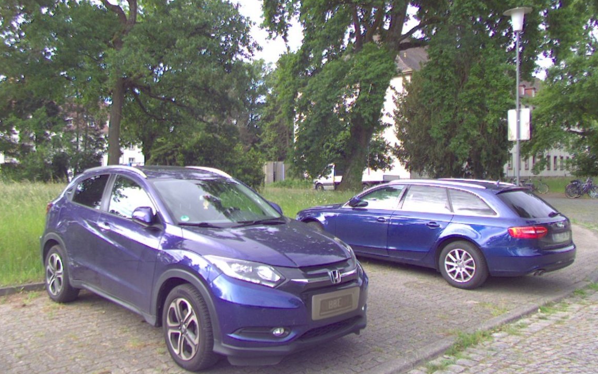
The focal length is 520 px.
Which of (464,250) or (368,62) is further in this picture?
(368,62)

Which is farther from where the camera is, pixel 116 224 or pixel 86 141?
pixel 86 141

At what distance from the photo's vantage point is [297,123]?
27.7 meters

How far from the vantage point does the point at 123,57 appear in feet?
57.3

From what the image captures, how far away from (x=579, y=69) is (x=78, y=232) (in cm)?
5532

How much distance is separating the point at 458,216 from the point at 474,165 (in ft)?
146

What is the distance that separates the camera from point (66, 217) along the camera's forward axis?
5616mm

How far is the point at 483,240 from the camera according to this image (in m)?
7.27

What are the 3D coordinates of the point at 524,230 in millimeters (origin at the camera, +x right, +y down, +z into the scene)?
(2840, 525, 7041)

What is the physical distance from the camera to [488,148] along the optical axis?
41.6 m

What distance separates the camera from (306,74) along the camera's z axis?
3042 centimetres

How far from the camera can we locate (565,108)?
5173cm

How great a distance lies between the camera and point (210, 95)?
26.9m

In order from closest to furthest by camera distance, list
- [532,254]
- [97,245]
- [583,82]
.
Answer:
[97,245] → [532,254] → [583,82]

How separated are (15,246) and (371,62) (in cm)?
1848

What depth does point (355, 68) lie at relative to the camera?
74.7 feet

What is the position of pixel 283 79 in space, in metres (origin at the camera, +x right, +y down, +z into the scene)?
(-1.07, -6.64, 33.02)

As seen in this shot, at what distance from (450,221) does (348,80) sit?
54.1 ft

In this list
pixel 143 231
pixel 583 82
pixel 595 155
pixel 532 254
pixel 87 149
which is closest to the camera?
pixel 143 231

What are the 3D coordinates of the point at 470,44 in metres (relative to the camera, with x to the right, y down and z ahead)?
(7.17, -5.83, 22.91)

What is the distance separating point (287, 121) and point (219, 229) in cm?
2606

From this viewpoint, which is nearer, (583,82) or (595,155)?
(583,82)

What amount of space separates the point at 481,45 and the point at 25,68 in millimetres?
19478
